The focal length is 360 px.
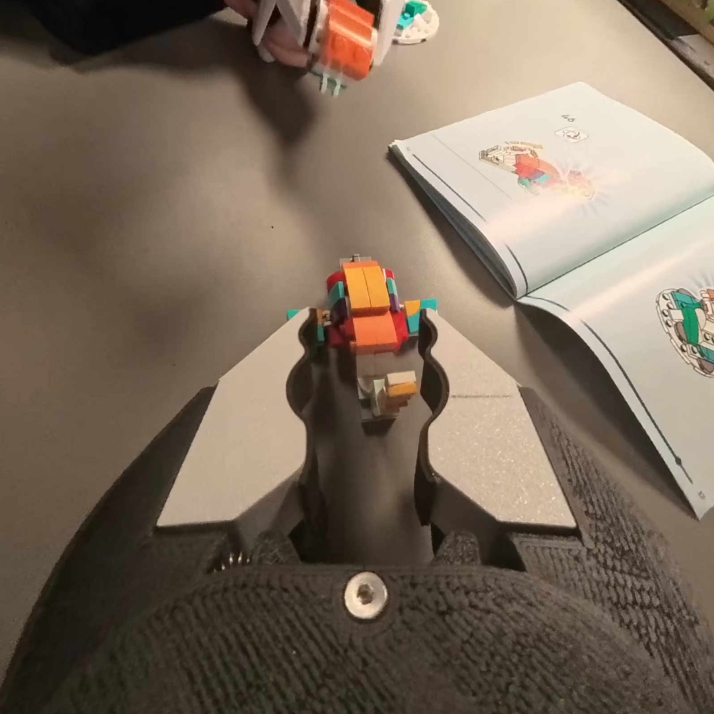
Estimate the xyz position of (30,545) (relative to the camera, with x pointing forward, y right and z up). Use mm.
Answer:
(135, -114, -66)

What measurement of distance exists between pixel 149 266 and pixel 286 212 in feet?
0.243

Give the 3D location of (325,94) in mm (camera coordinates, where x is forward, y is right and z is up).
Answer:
(237, -20, 176)

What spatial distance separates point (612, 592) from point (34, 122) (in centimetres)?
32.2

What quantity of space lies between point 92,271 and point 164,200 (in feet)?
0.172

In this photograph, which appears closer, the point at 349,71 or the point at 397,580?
the point at 397,580

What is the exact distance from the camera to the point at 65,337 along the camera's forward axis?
0.164m

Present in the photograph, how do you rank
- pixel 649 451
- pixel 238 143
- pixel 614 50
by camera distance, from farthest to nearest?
pixel 614 50
pixel 238 143
pixel 649 451

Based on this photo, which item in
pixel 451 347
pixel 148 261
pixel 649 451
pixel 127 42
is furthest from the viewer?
pixel 127 42

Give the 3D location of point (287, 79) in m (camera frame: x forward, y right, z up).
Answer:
(0.241, -0.046, 0.189)

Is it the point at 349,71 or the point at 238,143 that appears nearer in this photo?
the point at 349,71

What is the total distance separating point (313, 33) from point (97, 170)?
149 millimetres

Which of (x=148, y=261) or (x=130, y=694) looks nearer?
(x=130, y=694)

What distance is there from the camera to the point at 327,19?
0.398 ft

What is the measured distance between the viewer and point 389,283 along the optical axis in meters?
0.159

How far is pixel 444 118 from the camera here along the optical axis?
0.235 meters

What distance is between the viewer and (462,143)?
0.221 m

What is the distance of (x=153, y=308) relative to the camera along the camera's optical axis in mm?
172

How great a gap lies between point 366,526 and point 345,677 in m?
0.101

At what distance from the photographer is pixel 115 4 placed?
0.228m

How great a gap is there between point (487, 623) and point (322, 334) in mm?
125

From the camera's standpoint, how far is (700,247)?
17.8 cm

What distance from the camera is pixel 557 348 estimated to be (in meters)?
0.175
